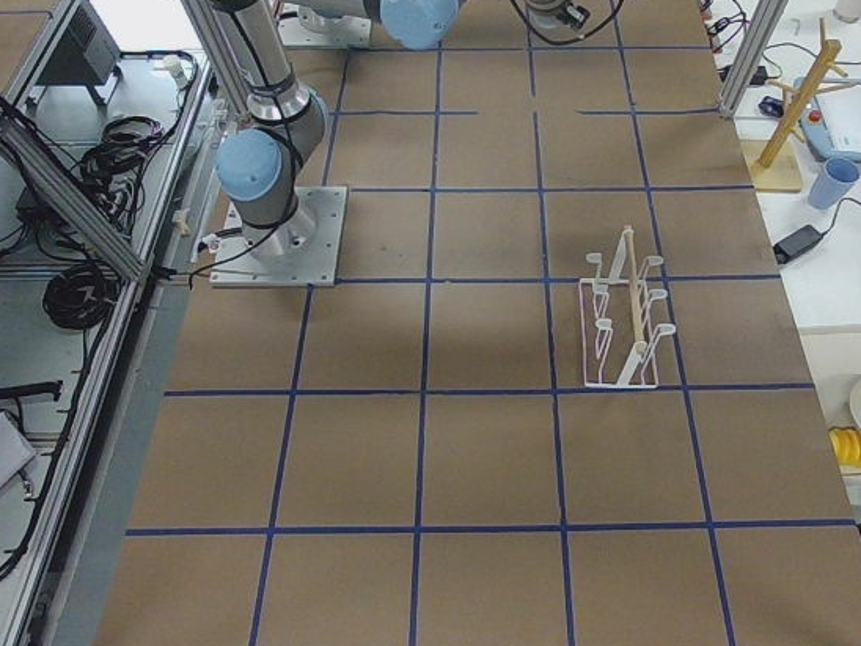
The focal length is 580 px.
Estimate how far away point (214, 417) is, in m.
1.039
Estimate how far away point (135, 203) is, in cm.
212.0
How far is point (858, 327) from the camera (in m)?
1.202
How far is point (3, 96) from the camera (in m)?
1.429
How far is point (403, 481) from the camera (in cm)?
98.3
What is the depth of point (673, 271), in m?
1.187
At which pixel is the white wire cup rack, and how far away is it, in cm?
(621, 334), 111.5 cm
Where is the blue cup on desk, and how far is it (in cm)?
(838, 175), 130.8 cm
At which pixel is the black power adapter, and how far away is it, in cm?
(808, 236), 130.4 cm
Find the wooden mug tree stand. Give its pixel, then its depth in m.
(773, 162), 1.410 m
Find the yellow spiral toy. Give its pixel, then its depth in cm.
(850, 448), 104.2 cm
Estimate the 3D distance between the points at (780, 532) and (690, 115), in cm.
95.3
